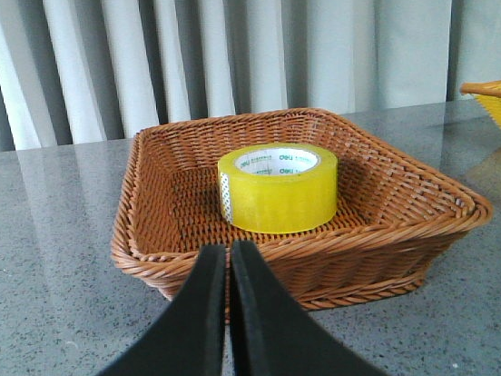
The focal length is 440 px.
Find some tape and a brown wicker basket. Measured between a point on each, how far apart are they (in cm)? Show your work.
Tape: pixel (276, 185), depth: about 36.5 cm
Brown wicker basket: pixel (403, 212), depth: about 35.4 cm
Gap across the image: about 10.1 cm
Depth gap = 36.5 - 35.4 = 1.1 cm
Total distance = sqrt(gap across the image^2 + depth gap^2) = sqrt(10.1^2 + 1.1^2) = 10.2 cm
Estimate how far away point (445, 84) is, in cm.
77.2
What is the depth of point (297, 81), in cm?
76.4
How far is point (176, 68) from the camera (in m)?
0.711
